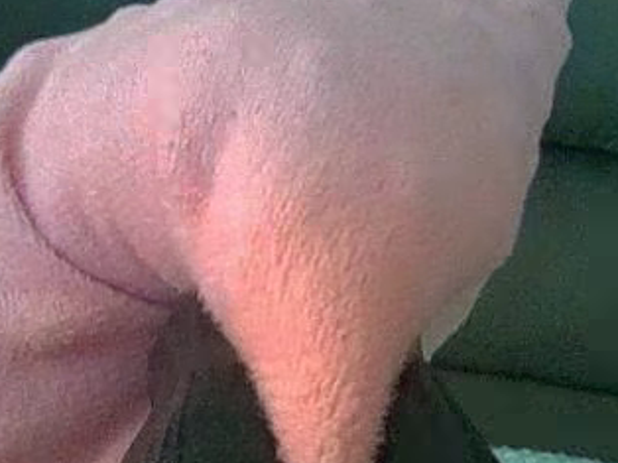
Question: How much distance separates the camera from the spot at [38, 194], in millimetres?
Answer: Around 101 mm

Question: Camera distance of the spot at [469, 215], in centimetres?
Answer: Around 8.4 cm

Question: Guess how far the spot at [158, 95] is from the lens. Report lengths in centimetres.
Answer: Around 8.9 cm

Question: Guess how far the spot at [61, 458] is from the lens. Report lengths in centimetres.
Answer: Around 9.2 cm

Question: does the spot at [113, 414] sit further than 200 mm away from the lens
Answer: No

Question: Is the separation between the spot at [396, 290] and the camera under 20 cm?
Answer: Yes

